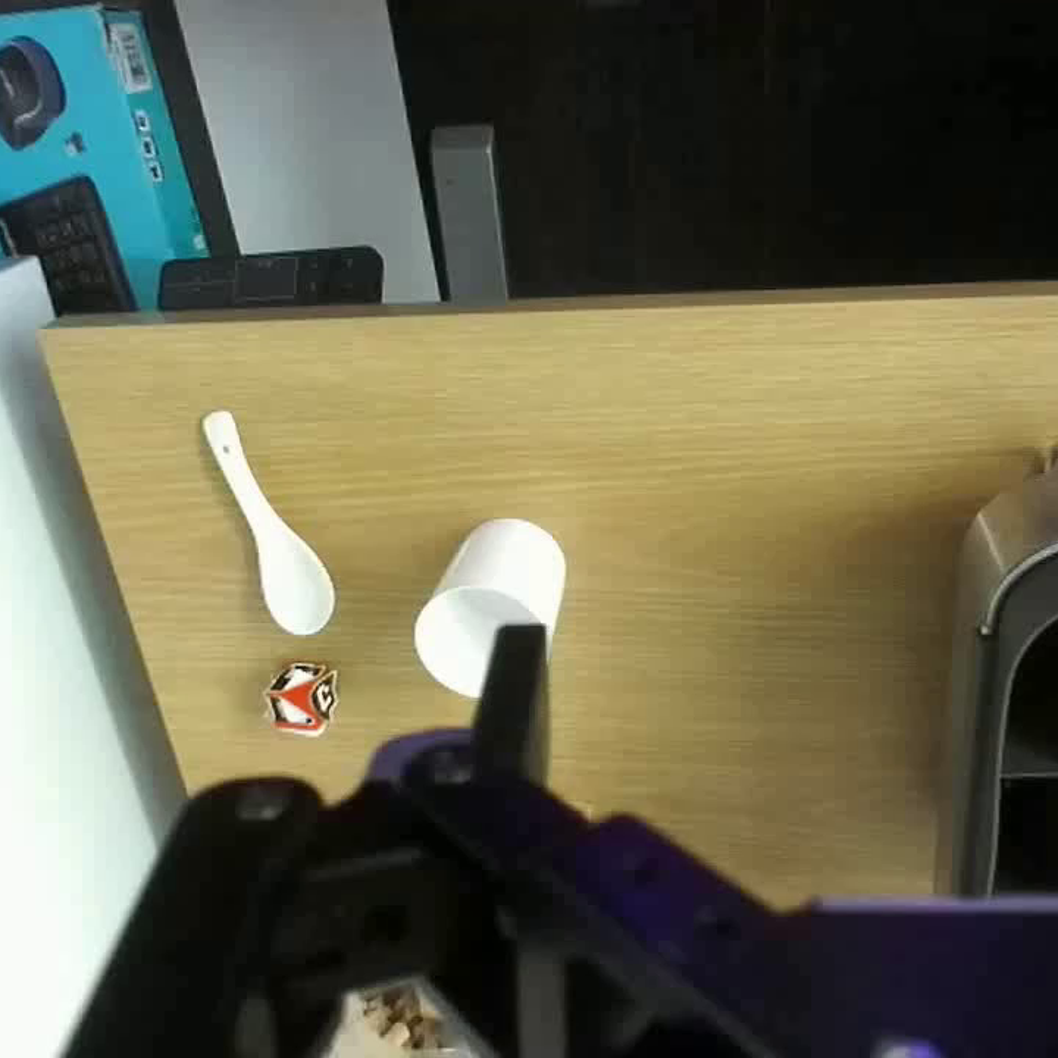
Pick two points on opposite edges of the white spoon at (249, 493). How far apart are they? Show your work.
Actual span ≈ 14.7 cm
Endpoints: (209, 413), (318, 633)
Span in pixels = √((318 − 209)² + (633 − 413)²) = 246 px
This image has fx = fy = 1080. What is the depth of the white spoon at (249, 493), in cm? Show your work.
Distance = focal length × actual span ÷ span in pixels = 1080 × 14.7 ÷ 246 = 64.5 cm
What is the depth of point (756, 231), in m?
1.35
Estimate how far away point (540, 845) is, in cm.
9.7
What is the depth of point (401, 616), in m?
0.67
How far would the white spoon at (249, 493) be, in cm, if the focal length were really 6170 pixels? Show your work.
Distance = focal length × actual span ÷ span in pixels = 6170 × 14.7 ÷ 246 = 368.7 cm
